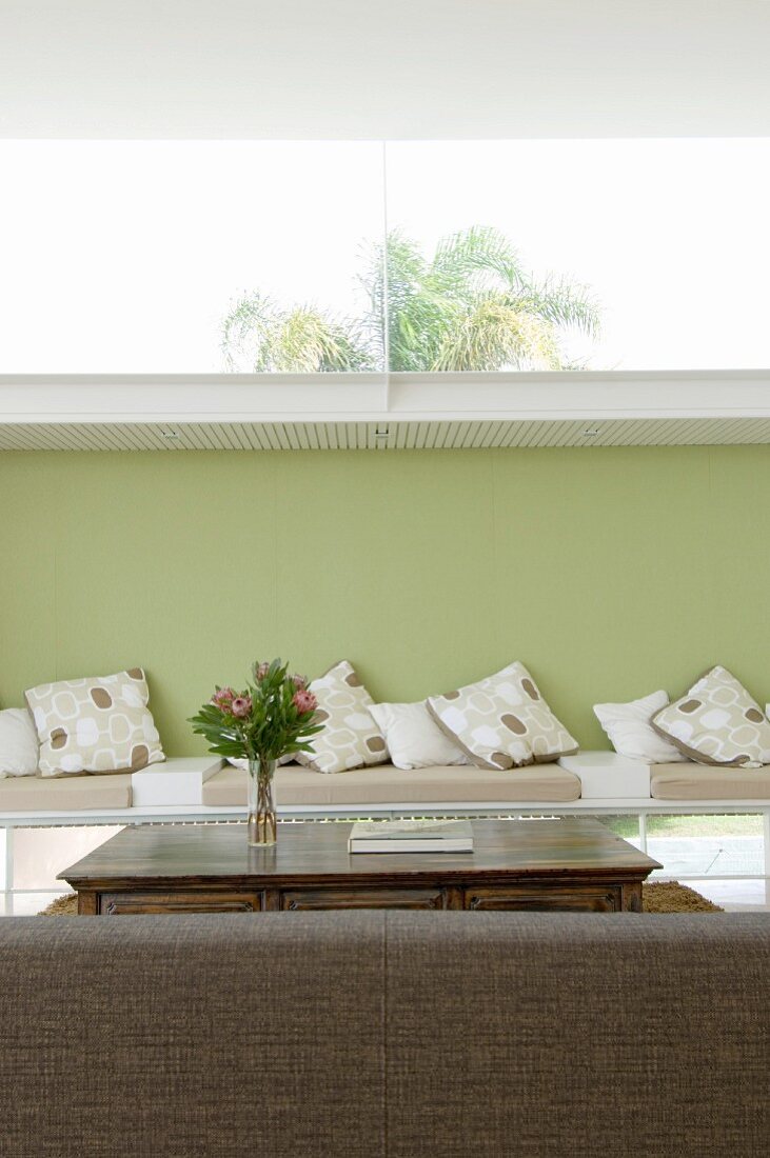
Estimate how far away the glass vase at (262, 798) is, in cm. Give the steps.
Opposite edges: (262, 761), (262, 847)
True size: about 28.0 cm
Size in pixels = 847 - 761 = 86 px
Focal length: about 1080 px
Depth = focal length * true size / size in pixels = 1080 * 28.0 / 86 = 351.6 cm
